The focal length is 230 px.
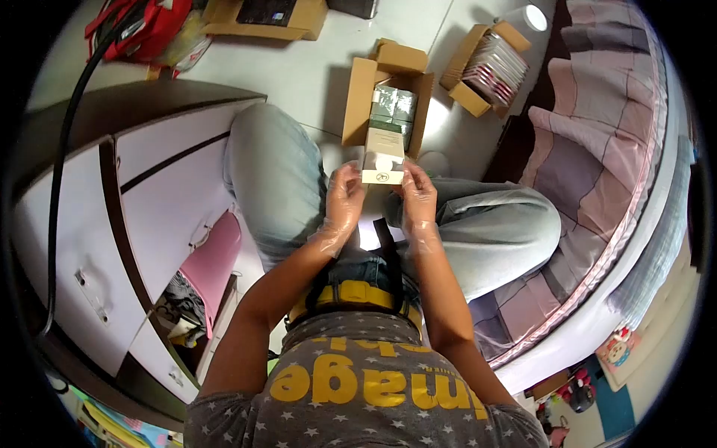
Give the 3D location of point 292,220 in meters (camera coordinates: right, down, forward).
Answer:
(-0.117, 0.008, 0.396)

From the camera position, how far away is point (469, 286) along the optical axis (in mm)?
372

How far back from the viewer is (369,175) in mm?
369

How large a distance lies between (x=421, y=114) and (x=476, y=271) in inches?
12.97

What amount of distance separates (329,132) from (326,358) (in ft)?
1.868

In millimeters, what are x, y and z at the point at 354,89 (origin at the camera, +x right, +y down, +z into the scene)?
(-8, -264, 427)

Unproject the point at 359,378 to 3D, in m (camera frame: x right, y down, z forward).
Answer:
(0.002, 0.150, 0.173)

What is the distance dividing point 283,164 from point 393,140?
209mm

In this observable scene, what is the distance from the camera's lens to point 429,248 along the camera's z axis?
13.85 inches

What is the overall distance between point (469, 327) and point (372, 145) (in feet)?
1.198

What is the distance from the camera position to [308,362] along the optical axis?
0.607 ft

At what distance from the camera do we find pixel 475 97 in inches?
17.38

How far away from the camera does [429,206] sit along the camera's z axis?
0.369 meters

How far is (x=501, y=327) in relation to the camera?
0.363 metres

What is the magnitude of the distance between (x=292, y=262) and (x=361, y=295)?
5.01 inches

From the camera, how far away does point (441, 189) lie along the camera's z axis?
495mm

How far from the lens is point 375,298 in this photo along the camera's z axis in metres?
0.370
